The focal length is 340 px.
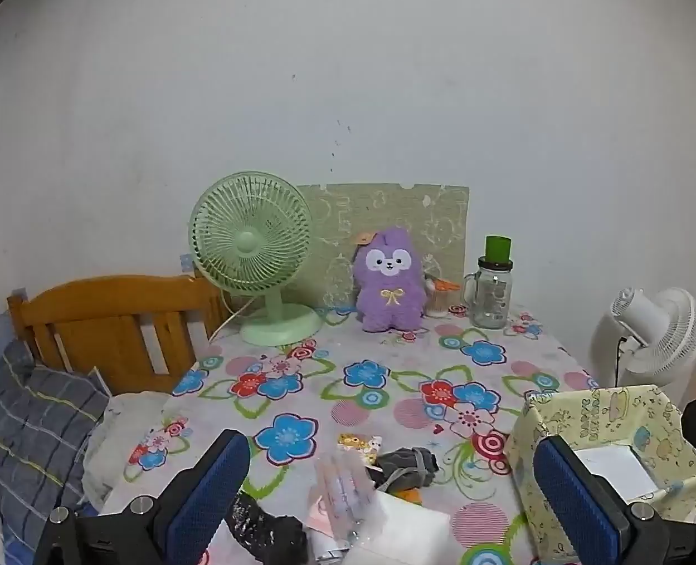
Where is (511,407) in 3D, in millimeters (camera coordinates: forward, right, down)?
(425, 231, 175)

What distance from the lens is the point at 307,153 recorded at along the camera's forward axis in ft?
2.366

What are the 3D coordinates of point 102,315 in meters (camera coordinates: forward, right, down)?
(0.812, -0.722, 0.063)

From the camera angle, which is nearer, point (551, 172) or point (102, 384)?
point (551, 172)

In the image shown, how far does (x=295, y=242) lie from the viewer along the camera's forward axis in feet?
1.869

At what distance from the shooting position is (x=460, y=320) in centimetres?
71.2

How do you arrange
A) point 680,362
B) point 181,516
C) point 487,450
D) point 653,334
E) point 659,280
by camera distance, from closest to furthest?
1. point 181,516
2. point 487,450
3. point 680,362
4. point 653,334
5. point 659,280

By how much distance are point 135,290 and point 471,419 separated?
2.753ft

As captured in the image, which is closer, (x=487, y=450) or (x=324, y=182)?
(x=487, y=450)

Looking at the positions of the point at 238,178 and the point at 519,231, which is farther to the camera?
the point at 519,231

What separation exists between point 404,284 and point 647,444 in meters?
0.517

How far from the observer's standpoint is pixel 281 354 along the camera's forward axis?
61.5cm

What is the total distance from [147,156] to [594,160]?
1.119 metres

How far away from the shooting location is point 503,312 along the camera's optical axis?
2.152 ft

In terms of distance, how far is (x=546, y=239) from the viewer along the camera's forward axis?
748 mm

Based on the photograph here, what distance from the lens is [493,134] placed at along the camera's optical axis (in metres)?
0.685

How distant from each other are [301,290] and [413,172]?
14.70 inches

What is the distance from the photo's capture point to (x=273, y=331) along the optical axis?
0.665 metres

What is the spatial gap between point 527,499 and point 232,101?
88.6 cm

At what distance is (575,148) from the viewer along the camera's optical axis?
67.2 cm

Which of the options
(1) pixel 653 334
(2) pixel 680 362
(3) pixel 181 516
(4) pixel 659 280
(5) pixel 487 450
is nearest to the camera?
(3) pixel 181 516

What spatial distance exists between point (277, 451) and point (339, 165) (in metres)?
0.582

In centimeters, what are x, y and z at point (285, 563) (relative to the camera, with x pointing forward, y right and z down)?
(21.3, -6.2, 23.0)
